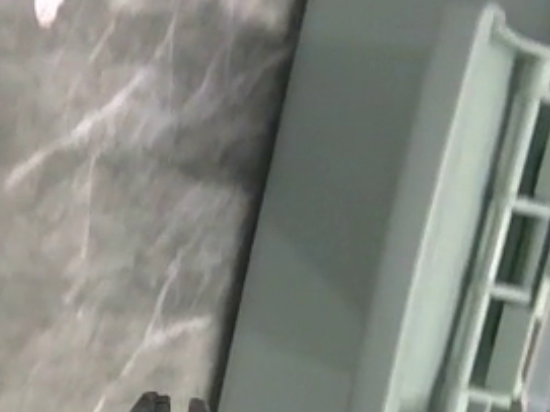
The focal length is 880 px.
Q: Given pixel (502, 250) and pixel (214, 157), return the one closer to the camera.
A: Pixel (502, 250)
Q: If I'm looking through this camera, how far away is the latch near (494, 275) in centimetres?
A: Around 20.5 cm
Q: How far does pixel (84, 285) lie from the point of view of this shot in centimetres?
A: Around 23.7 cm
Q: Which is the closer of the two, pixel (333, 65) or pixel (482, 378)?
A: Pixel (482, 378)
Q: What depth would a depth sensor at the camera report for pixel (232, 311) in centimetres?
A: Around 29.0 cm
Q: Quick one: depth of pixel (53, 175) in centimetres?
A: Around 22.3 cm
